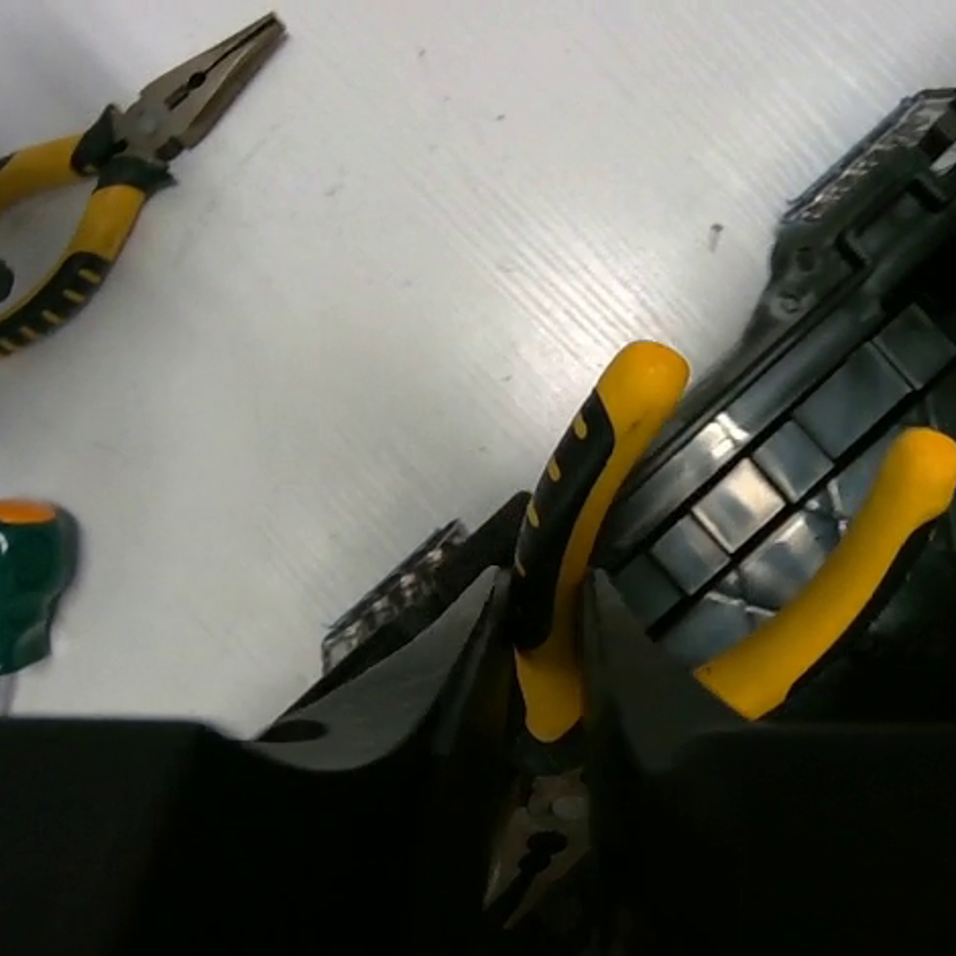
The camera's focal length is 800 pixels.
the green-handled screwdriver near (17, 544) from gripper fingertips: 22 centimeters.
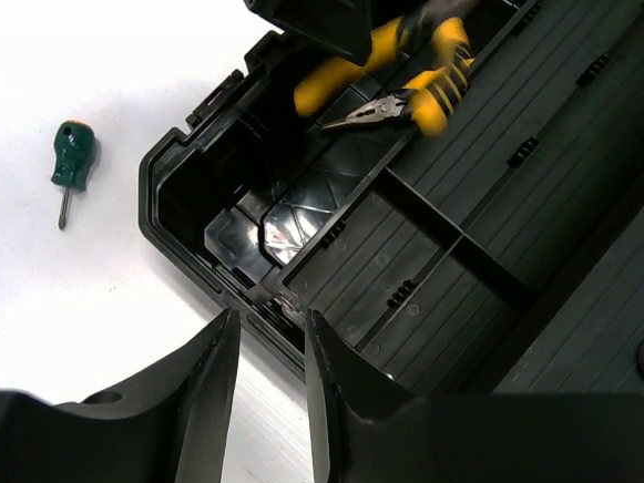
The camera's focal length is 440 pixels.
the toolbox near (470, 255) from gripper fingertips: 14 centimeters.
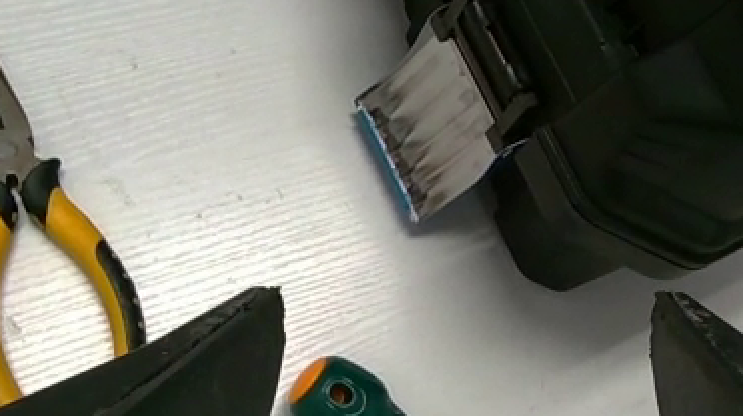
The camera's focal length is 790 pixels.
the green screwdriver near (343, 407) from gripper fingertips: 16 centimeters.
